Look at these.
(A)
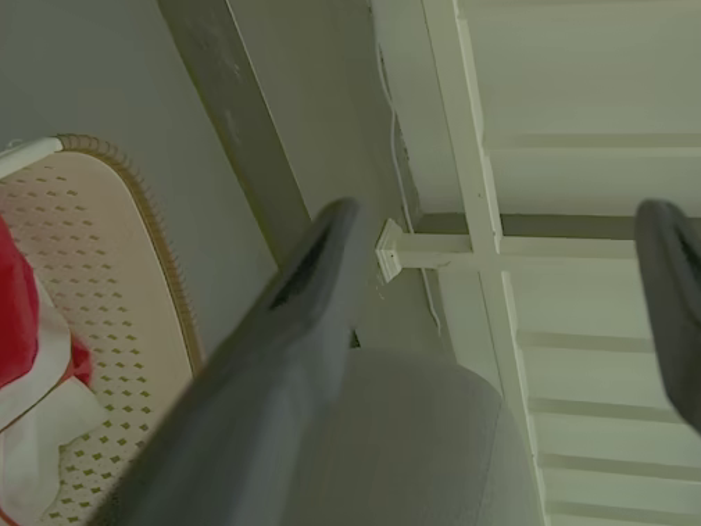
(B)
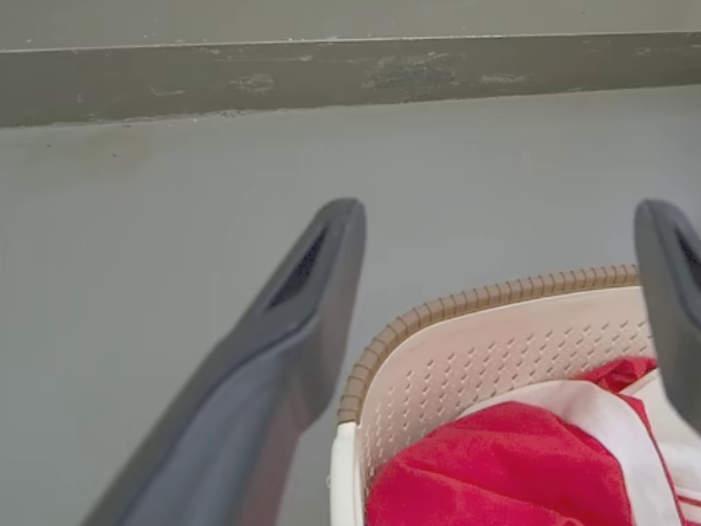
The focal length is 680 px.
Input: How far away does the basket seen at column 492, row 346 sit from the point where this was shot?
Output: ~38.5 cm
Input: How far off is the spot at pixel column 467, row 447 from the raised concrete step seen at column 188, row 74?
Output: ~36.5 cm
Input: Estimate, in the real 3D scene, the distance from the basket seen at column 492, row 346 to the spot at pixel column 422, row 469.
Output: ~7.6 cm
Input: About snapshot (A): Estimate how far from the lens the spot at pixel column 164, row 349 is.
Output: ~54.5 cm
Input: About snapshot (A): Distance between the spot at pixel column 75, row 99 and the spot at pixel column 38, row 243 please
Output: ~14.5 cm
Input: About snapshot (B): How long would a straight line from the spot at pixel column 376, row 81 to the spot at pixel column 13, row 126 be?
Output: ~29.0 cm
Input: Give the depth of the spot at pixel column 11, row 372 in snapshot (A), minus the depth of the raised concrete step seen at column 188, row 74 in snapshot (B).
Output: -8.4 cm
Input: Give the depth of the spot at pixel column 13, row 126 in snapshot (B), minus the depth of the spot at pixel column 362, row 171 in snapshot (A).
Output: -38.5 cm
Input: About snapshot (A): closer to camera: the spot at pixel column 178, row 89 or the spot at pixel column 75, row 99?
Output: The spot at pixel column 75, row 99
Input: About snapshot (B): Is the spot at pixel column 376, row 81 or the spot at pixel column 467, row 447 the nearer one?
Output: The spot at pixel column 467, row 447
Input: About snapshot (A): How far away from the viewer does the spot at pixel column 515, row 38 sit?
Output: ~96.5 cm
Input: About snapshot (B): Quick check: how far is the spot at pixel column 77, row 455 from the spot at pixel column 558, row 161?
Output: ~42.3 cm
